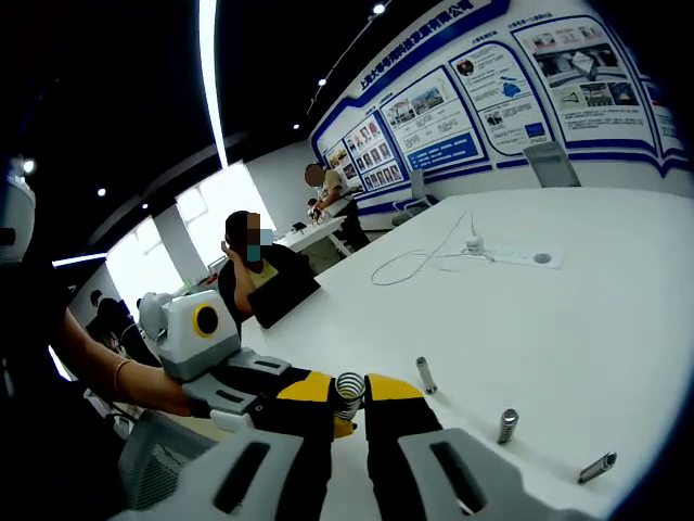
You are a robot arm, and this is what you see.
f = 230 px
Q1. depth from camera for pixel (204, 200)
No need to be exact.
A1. 3.97 meters.

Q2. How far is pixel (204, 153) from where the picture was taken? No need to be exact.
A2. 2.98 meters.

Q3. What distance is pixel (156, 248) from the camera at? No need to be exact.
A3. 3.59 meters.

